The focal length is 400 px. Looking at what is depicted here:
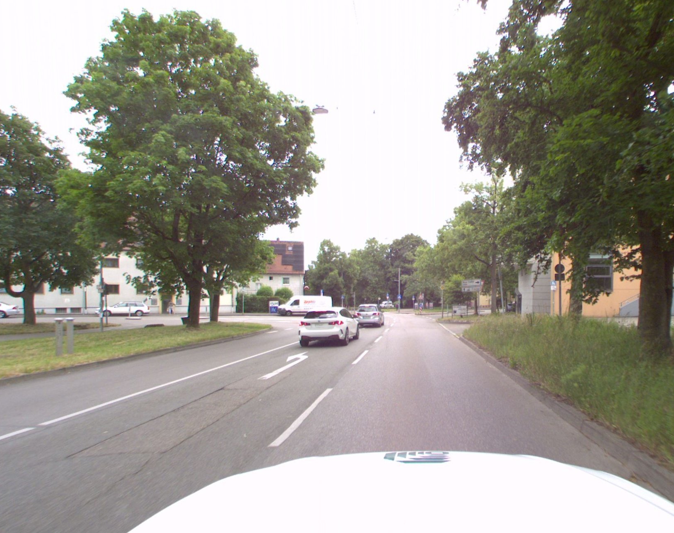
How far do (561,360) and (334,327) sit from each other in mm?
9858

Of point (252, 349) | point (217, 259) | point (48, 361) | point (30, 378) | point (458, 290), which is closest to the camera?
point (30, 378)

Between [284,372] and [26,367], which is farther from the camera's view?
[26,367]

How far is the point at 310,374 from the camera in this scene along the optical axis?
30.3 feet

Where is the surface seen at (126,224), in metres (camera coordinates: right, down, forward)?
(-10.06, -1.90, 22.27)

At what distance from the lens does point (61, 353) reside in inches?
569

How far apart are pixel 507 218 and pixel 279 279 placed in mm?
54225

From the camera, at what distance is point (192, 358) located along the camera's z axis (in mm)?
13399

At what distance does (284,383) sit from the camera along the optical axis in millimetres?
8176

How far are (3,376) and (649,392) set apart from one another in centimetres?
1209

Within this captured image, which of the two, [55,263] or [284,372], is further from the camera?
[55,263]

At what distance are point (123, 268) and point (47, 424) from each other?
4517 centimetres

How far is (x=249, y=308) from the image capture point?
52.8 meters

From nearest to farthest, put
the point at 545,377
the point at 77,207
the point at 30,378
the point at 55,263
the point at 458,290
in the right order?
1. the point at 545,377
2. the point at 30,378
3. the point at 77,207
4. the point at 55,263
5. the point at 458,290

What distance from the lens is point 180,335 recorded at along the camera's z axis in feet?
63.3

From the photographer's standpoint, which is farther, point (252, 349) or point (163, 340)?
point (163, 340)

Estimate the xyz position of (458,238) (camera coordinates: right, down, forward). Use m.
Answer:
(9.28, -2.06, 29.18)

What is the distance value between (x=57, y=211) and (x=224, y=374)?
66.7ft

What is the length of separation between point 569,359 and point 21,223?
29084 mm

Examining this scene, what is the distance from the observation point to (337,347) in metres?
14.8

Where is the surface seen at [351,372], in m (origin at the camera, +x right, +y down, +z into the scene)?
(0.38, 2.39, 9.02)

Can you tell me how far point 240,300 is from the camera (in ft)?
171

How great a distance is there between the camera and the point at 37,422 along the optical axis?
6.41 metres
